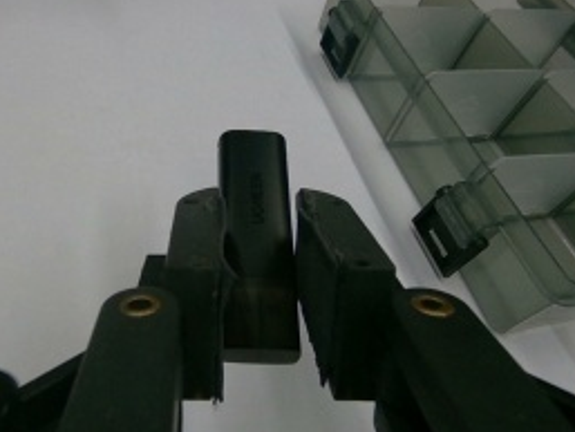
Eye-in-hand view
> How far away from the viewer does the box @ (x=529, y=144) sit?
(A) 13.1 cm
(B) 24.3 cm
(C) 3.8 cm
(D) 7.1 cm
B
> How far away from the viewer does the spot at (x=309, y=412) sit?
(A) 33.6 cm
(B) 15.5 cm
B
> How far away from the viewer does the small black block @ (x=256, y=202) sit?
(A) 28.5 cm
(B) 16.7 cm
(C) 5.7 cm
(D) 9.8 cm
D
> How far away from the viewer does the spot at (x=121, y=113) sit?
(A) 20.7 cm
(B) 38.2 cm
A
